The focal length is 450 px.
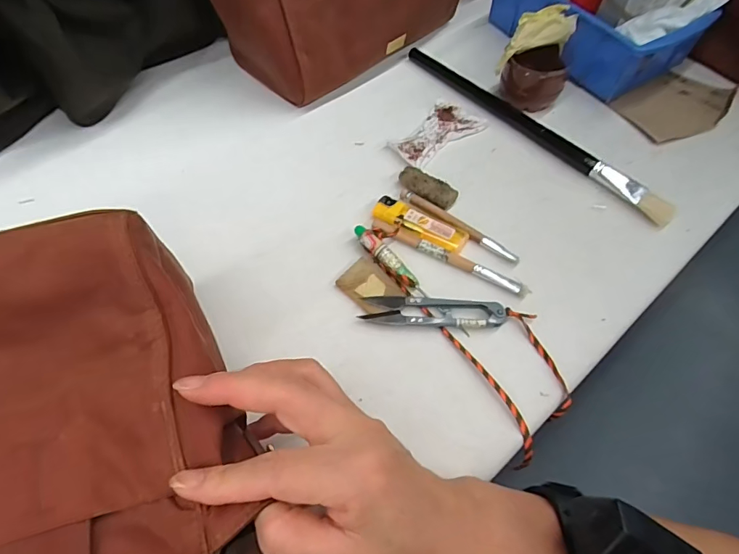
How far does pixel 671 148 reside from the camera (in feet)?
1.389

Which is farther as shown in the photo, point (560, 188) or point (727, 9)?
point (727, 9)

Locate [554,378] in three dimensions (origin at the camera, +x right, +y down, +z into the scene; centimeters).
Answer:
(12.6, 6.9, 30.4)

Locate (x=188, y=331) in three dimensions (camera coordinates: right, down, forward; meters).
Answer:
(-0.088, 0.027, 0.219)

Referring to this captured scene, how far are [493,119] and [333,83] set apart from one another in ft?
0.523

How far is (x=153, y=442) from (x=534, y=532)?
19.7 cm

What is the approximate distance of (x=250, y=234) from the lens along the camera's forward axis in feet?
1.203

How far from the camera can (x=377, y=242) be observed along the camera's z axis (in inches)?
13.60

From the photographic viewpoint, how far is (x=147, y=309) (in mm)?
216

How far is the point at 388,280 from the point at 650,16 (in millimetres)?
379

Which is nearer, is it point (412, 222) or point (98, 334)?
point (98, 334)

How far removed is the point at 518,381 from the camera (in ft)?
1.007

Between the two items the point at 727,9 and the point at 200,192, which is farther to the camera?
the point at 727,9

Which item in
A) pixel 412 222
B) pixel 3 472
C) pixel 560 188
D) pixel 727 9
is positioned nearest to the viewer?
pixel 3 472

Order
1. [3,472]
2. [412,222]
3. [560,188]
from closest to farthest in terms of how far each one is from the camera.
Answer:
1. [3,472]
2. [412,222]
3. [560,188]

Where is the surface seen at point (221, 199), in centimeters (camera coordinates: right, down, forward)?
(-12.8, -6.7, 38.7)

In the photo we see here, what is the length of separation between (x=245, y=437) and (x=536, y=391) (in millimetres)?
191

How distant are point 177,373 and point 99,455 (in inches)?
1.96

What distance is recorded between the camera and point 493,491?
246mm

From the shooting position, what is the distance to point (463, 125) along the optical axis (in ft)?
1.412

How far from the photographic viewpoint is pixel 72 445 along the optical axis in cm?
20.7

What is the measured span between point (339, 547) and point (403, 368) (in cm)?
12.9

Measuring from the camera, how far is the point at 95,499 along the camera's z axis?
0.199 meters
